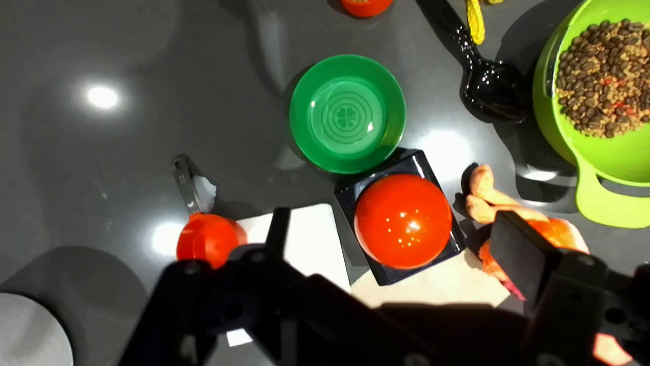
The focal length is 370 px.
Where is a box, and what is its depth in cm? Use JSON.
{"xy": [388, 275], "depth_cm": 36.9}
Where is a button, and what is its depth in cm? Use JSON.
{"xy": [403, 220], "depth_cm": 32.6}
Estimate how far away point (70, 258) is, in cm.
46.4
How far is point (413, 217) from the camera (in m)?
0.326
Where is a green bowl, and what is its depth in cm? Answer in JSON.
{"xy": [347, 114], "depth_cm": 42.3}
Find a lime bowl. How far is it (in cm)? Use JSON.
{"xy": [605, 152], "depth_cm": 40.1}
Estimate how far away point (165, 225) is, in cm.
45.3
